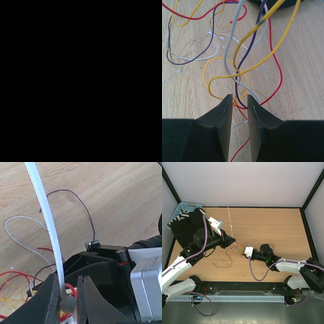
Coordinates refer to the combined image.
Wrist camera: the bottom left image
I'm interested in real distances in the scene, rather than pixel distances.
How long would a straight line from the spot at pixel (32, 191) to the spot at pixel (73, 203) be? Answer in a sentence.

The estimated distance from the spot at pixel (73, 203) to the spot at pixel (32, 191) is 8.5 centimetres.

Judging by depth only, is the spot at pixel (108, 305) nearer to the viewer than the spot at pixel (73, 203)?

yes

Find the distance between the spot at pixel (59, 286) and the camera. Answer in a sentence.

In camera coordinates, the spot at pixel (59, 286) has a depth of 13.2 centimetres.

